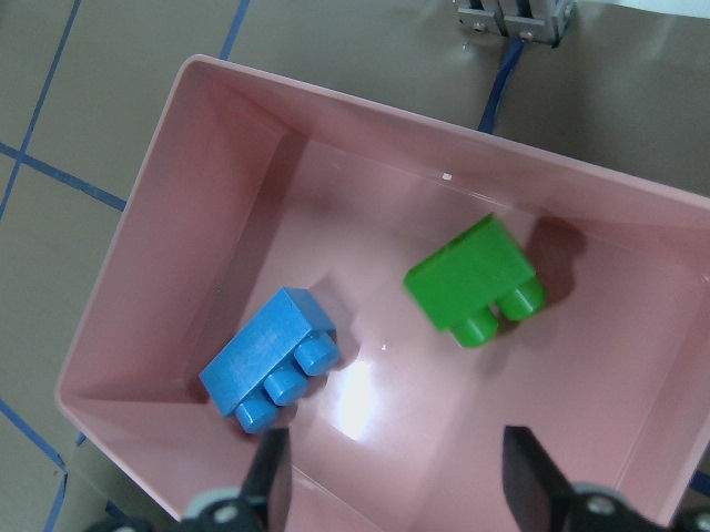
Prompt: I need to know which is nearer the camera, pixel column 54, row 357 or pixel column 557, row 471. Return JSON.
Response: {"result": "pixel column 557, row 471"}

Prompt: How far off is pixel column 434, row 276 from whoever took this picture (centimetres)? Return JSON.
Response: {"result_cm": 30.1}

Prompt: How much distance separates the camera from pixel column 386, row 203 (centimetres)? Return JSON.
Response: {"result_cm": 35.7}

Prompt: Please determine how far apart pixel column 54, row 357 and pixel column 386, row 203 are. Measure in centimetres. Return JSON.
Response: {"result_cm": 36.6}

Prompt: distance camera pixel column 53, row 225
Measure in centimetres. Return JSON.
Response: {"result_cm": 52.3}

Prompt: Not the pixel distance, the real one: how far is pixel column 557, row 471 from pixel column 642, row 398 (centimetres)? Return JSON.
Response: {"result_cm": 18.3}

Prompt: Straight-line distance, pixel column 53, row 225 to pixel column 128, row 128 (centimetres)? Return JSON.
Response: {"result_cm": 13.1}

Prompt: Can you tell me whether pixel column 128, row 128 or pixel column 642, row 398 is closer to the camera? Return JSON.
Response: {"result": "pixel column 642, row 398"}

